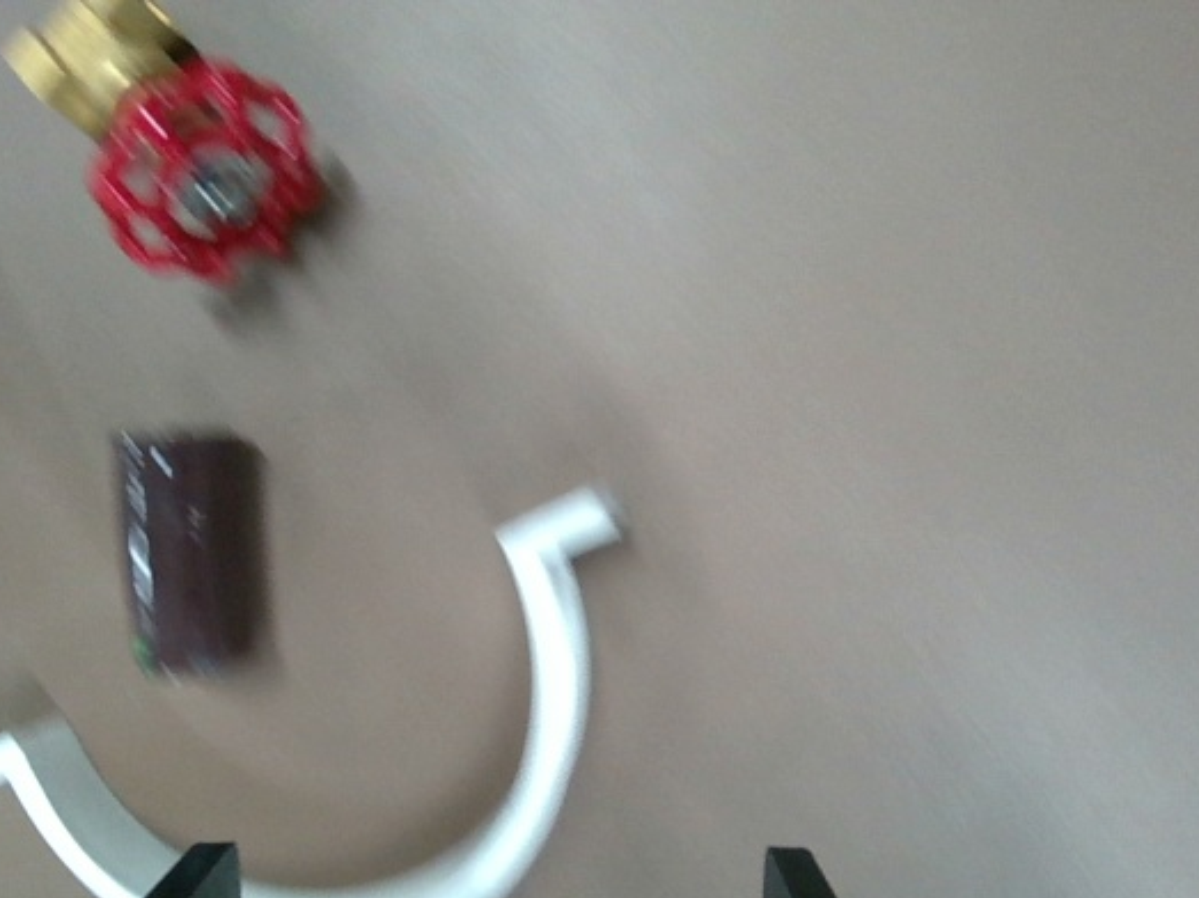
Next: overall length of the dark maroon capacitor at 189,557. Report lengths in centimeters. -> 6.1 cm
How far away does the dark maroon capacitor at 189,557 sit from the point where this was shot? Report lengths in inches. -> 8.8 in
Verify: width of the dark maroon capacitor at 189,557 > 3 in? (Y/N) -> N
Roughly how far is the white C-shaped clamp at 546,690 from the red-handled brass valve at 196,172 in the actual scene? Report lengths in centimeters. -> 13.9 cm
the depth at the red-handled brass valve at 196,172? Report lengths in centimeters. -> 19.1 cm
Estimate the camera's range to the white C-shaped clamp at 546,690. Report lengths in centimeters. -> 21.3 cm
